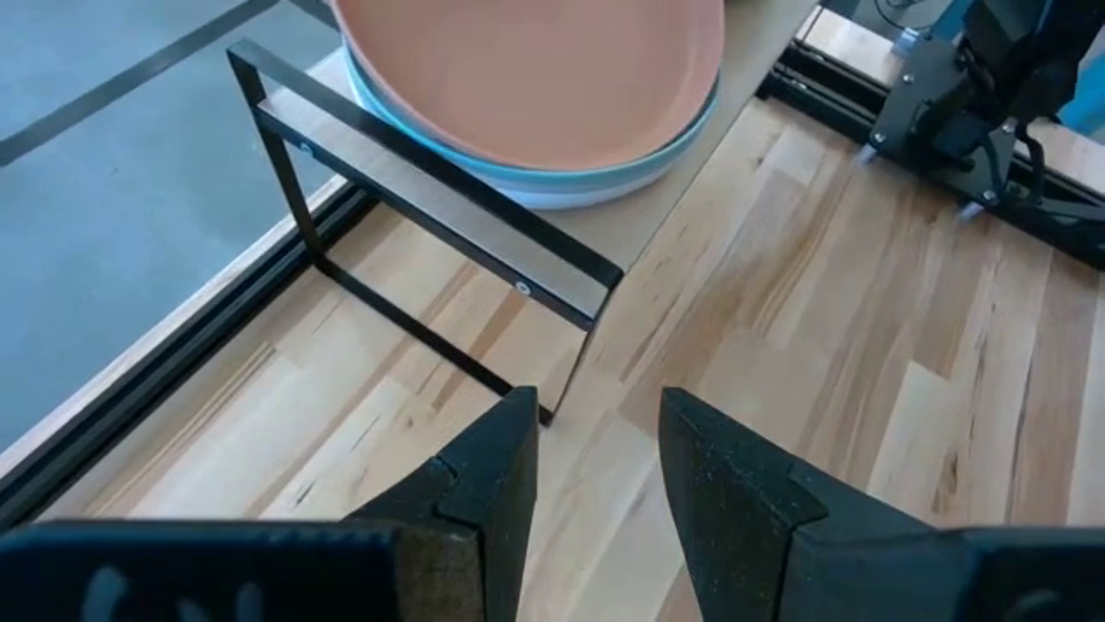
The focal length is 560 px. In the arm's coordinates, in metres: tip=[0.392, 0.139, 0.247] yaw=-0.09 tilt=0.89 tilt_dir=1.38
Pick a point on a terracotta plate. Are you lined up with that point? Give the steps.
Terracotta plate: pixel (558, 85)
Going straight down, the gripper lands at: (522, 570)
Error right in the image ≈ -0.002 m
Error up in the image ≈ 0.187 m
Image right, in the arm's axes = (cos(yaw), sin(yaw)) = (cos(-0.09), sin(-0.09)) = (0.996, -0.090)
Image up, in the arm's axes = (-sin(yaw), cos(yaw)) = (0.090, 0.996)
Move = error right × image right + error up × image up = -0.002 × (0.996, -0.090) + 0.187 × (0.090, 0.996) = (0.015, 0.186) m
New position = tip + move = (0.392, 0.139) + (0.015, 0.186) = (0.407, 0.325) m
Length of the move = √(0.015² + 0.186²) = 0.187 m
Lined up (within 0.02 m)? 0.187 ≥ 0.02, so no
